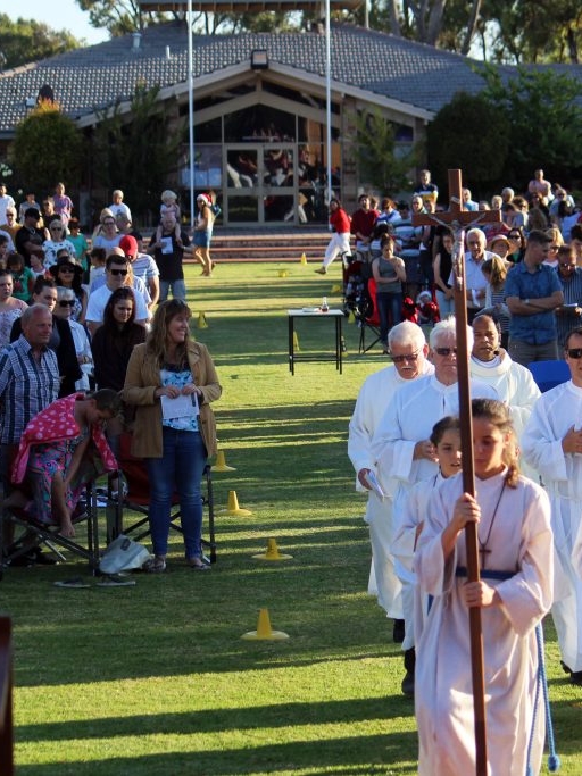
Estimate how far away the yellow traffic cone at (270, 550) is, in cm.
1277.3
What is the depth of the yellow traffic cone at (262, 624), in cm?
1047.7
